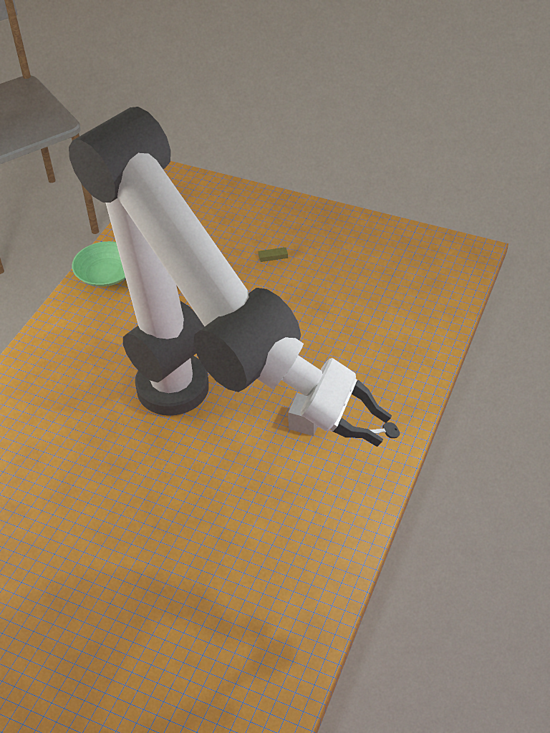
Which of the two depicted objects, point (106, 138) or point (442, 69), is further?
point (442, 69)

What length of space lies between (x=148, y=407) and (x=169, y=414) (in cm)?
4.2

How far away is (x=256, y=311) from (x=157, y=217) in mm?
208

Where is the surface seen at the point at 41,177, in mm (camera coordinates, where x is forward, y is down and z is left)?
(3779, -753, 926)

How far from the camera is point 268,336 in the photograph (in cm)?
132.5

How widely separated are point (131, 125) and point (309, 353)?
63.2cm

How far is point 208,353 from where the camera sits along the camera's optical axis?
134.8 cm

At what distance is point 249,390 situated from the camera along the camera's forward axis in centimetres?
181.4

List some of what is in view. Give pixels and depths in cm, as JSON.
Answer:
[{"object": "key", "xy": [388, 430], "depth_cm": 138.7}, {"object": "block", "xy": [273, 254], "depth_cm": 205.5}]

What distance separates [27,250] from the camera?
3.486 metres

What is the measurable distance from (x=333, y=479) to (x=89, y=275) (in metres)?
0.730

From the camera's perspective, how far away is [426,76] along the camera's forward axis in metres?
4.209

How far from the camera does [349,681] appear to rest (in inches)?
93.14

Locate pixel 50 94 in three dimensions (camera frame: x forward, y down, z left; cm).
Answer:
(333.7, -95.4, 78.8)

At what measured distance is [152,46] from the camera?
4430 millimetres

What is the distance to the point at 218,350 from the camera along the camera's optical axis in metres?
1.321

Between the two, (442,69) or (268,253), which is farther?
(442,69)

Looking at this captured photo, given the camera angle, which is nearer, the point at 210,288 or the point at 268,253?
the point at 210,288
